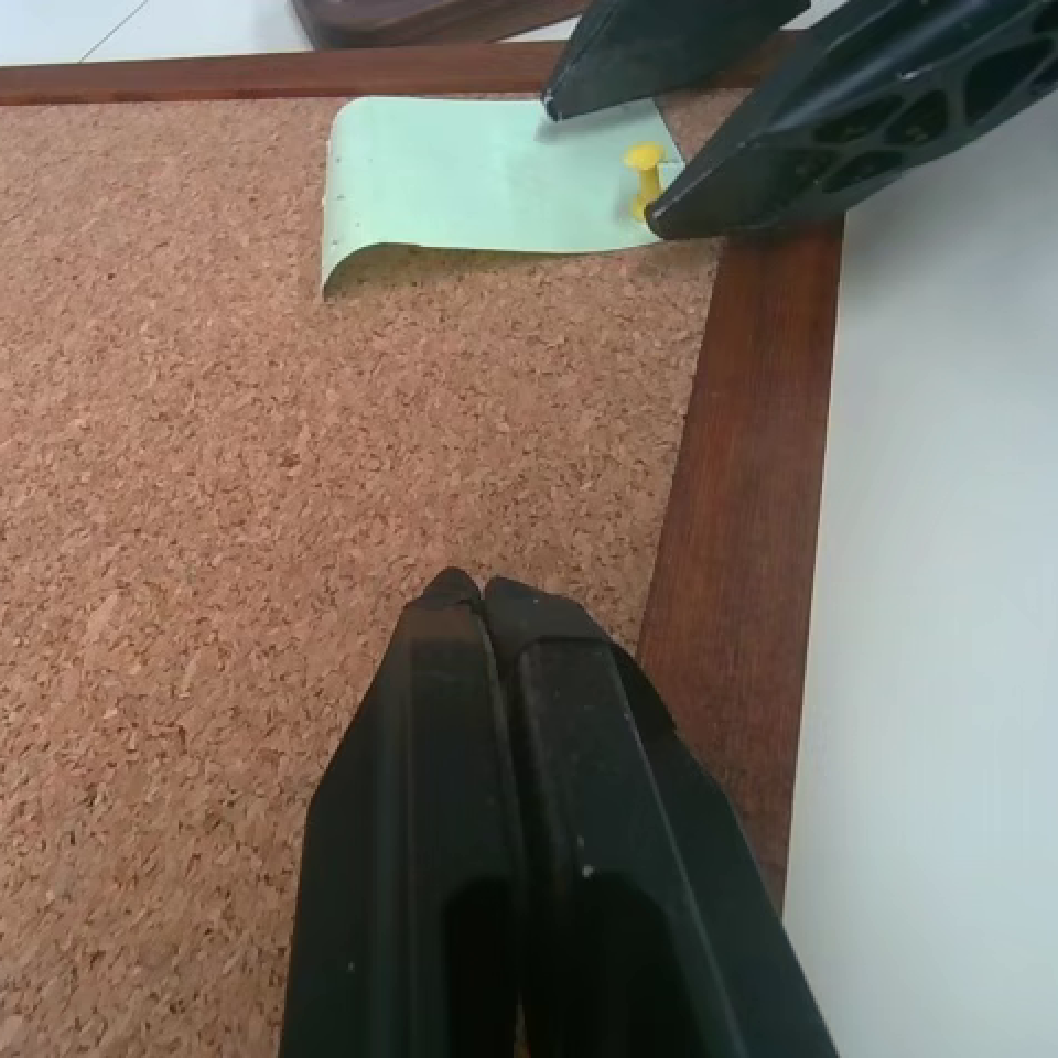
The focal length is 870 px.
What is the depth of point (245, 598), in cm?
11.5
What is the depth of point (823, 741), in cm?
10.3
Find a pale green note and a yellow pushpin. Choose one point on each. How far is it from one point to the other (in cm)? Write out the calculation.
Pale green note: pixel (448, 175), depth: about 16.1 cm
Yellow pushpin: pixel (644, 155), depth: about 14.1 cm
Offset in the image plane: about 3.2 cm
Depth offset = 16.1 - 14.1 = 2.0 cm
Straight-line distance = sqrt(offset in the image plane^2 + depth offset^2) = sqrt(3.2^2 + 2.0^2) = 3.8 cm
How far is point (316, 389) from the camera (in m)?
0.138
